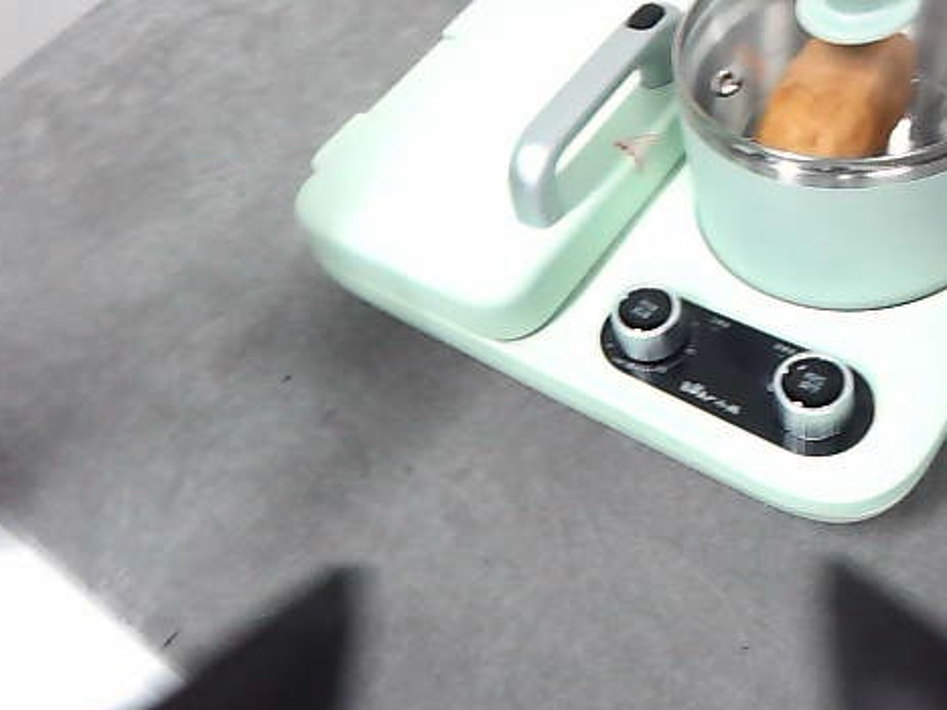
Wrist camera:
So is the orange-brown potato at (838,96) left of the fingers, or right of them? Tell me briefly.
To grasp the orange-brown potato at (838,96), the jaws have to slide right.
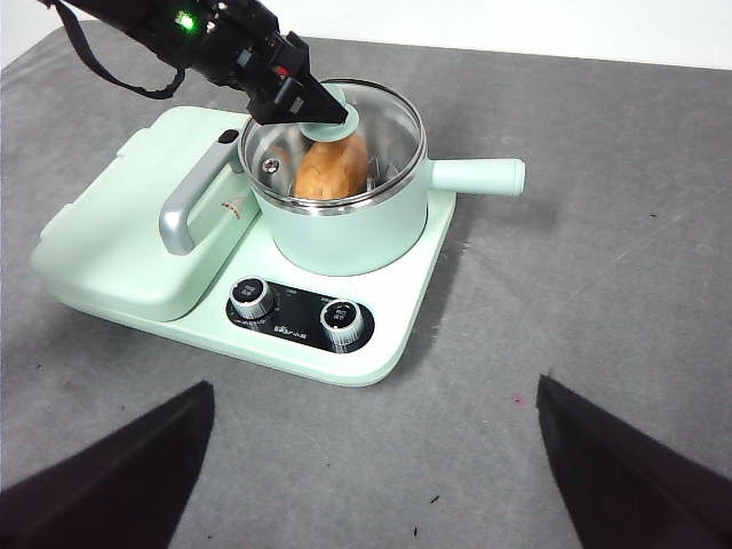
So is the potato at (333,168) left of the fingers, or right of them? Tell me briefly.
To grasp the potato at (333,168), the jaws have to slide left.
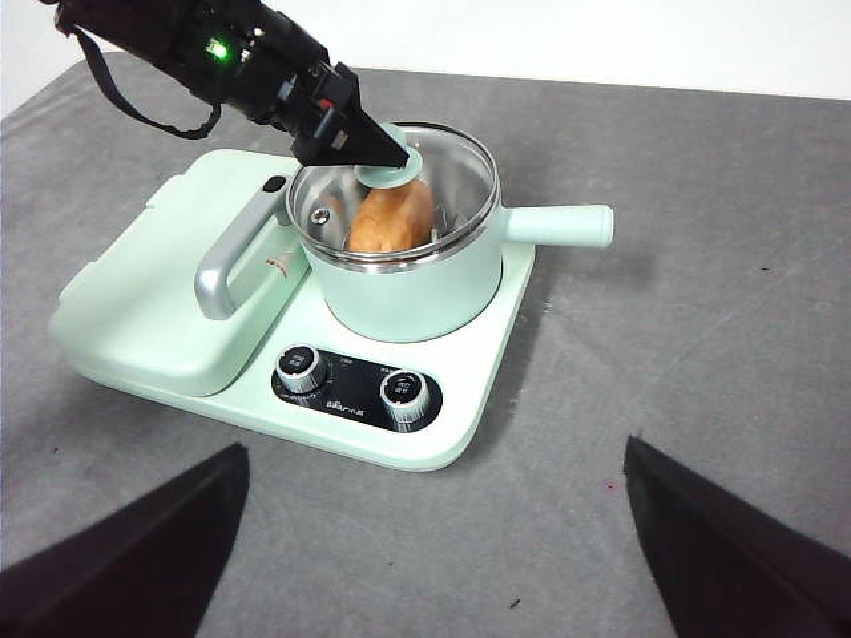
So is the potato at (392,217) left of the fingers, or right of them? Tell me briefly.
To grasp the potato at (392,217), the jaws have to slide left.
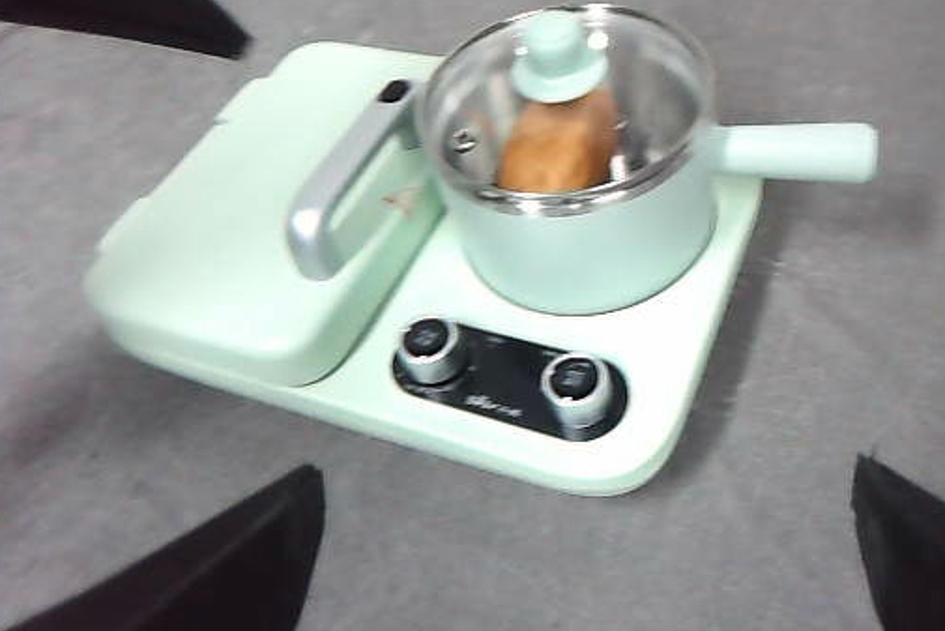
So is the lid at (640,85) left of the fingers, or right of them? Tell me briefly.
To grasp the lid at (640,85), the jaws have to slide right.
